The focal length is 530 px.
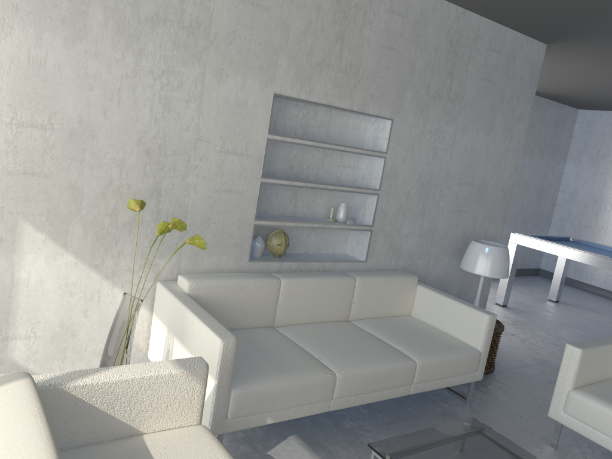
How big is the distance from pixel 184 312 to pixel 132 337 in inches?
10.2

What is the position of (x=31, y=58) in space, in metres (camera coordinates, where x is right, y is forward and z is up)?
(-1.18, 2.28, 0.74)

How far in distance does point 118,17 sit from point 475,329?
2632mm

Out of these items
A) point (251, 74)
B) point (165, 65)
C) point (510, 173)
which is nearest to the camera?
point (165, 65)

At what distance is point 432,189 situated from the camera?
3888 mm

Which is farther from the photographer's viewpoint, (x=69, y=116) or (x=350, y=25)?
(x=350, y=25)

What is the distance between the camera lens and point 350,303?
336cm

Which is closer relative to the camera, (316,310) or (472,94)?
(316,310)

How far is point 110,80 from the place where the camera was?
8.14 feet

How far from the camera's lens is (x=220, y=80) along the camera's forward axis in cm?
278

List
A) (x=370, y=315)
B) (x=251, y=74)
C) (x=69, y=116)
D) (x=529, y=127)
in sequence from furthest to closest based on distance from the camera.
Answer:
(x=529, y=127)
(x=370, y=315)
(x=251, y=74)
(x=69, y=116)

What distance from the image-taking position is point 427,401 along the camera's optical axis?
3260 mm

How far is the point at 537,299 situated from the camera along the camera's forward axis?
6497 mm

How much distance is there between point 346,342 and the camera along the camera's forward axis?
2.96 metres

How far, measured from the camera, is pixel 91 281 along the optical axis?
2.65 meters

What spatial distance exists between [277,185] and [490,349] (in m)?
1.95

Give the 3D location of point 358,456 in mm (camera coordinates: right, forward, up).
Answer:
(253, 2565, -1097)

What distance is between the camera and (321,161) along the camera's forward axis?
11.6 feet

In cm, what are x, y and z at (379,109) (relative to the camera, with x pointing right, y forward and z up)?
(47, 343, 78)

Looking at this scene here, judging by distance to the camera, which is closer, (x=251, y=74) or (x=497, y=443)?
(x=497, y=443)

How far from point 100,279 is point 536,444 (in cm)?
253

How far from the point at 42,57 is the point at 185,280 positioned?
1215 mm

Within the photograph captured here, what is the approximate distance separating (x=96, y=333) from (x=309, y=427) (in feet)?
3.94
